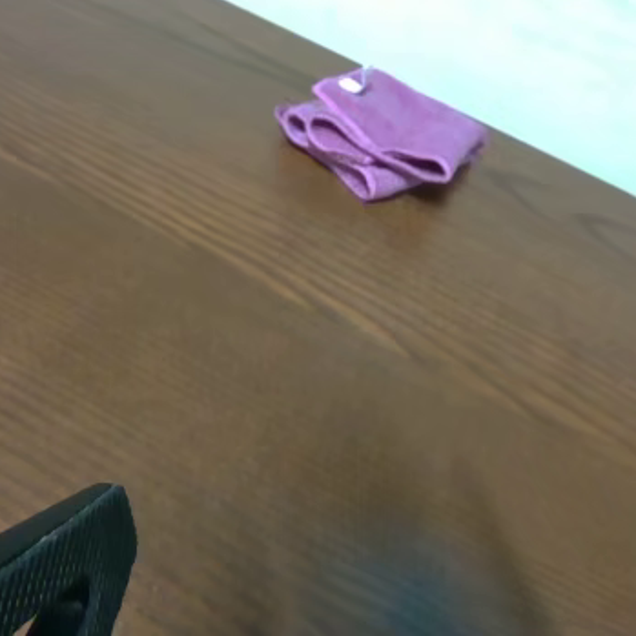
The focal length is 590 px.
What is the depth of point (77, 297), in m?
0.285
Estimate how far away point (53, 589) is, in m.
0.075
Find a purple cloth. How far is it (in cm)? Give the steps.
Pixel: (392, 141)
Edge pixels: (312, 101), (451, 177)
Size in the image = √((451 − 312)² + (177 − 101)²) = 158 px
Actual size ≈ 11.6 cm
Distance from the camera = focal length × actual size / size in the image = 590 × 11.6 / 158 = 43.3 cm
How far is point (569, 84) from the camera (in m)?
0.575
